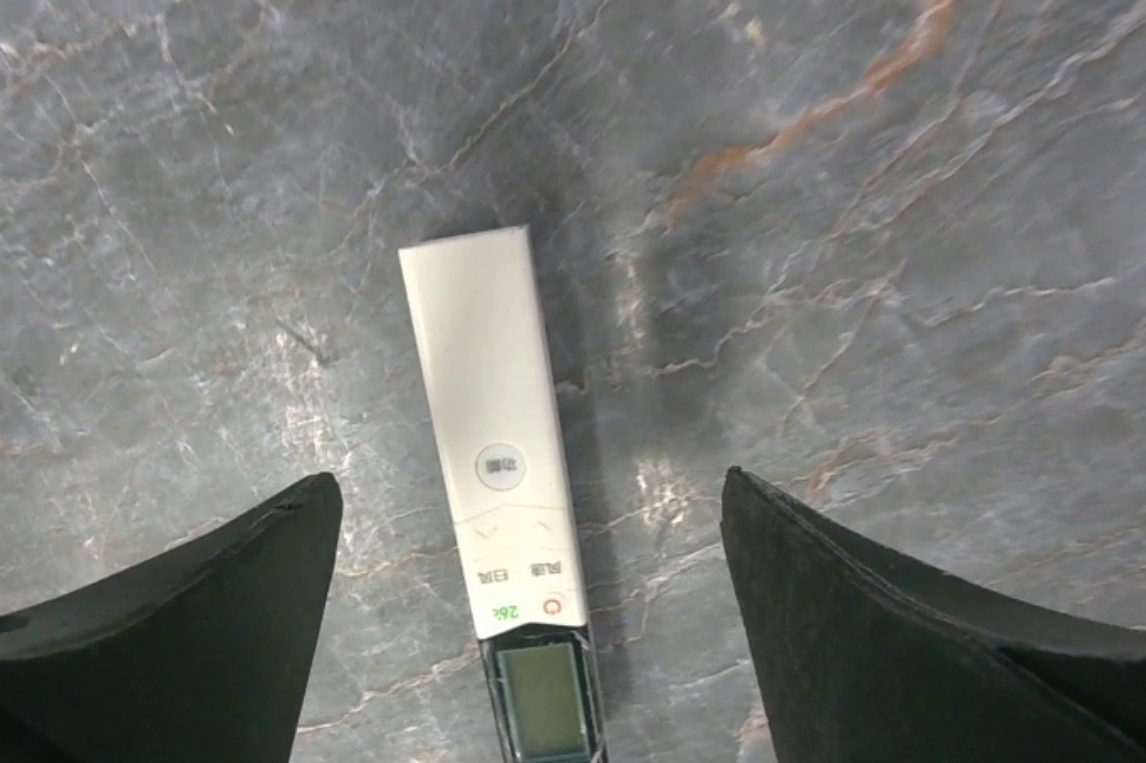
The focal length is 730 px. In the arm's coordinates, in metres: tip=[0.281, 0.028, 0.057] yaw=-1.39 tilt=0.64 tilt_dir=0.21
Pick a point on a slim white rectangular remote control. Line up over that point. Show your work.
Slim white rectangular remote control: pixel (467, 272)
Spot straight below the gripper: (531, 453)
Offset right in the picture ≈ -0.014 m
Offset up in the picture ≈ 0.043 m
Picture right, in the arm's axes = (cos(yaw), sin(yaw)) = (cos(-1.39), sin(-1.39)) = (0.180, -0.984)
Picture up, in the arm's axes = (-sin(yaw), cos(yaw)) = (0.984, 0.180)
Move = offset right * picture right + offset up * picture up = -0.014 * (0.180, -0.984) + 0.043 * (0.984, 0.180) = (0.040, 0.022) m
New position = tip + move = (0.281, 0.028) + (0.040, 0.022) = (0.321, 0.050) m
Distance to move = sqrt(0.040^2 + 0.022^2) = 0.046 m
Lined up already (within 0.02 m)? 0.046 >= 0.02, so no
